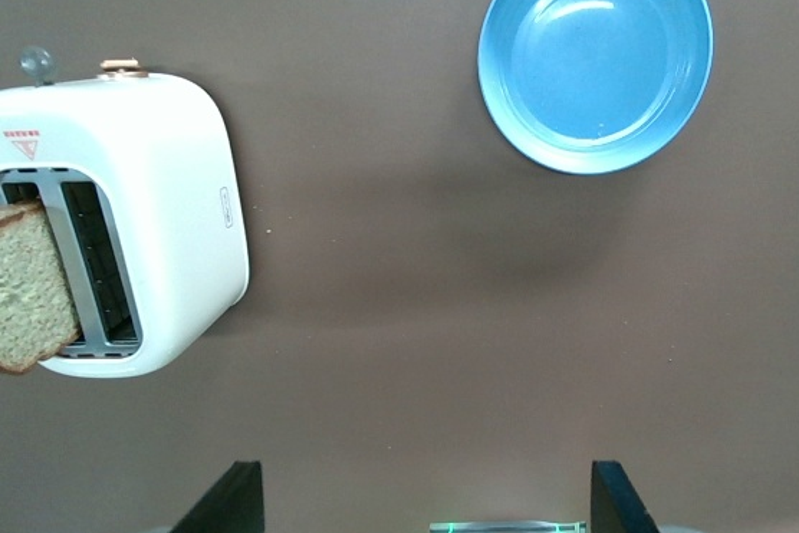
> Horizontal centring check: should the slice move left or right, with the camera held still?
right
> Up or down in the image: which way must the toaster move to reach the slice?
down
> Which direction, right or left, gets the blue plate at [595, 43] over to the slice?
left
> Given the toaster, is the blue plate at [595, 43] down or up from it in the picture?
up
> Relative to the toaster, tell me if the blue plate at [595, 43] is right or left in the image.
right
